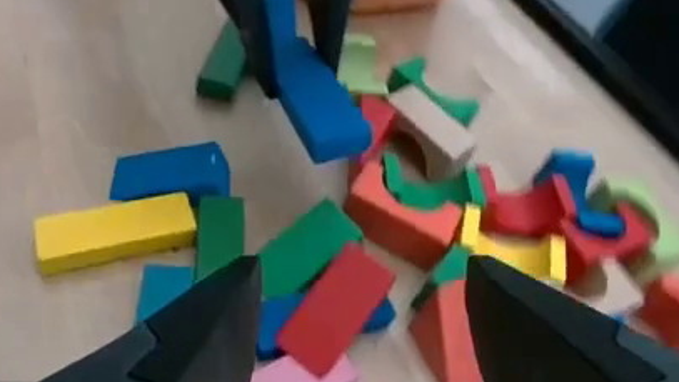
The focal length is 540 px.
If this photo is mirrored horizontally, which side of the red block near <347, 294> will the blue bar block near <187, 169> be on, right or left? right
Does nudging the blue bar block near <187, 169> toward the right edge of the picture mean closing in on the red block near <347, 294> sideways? yes
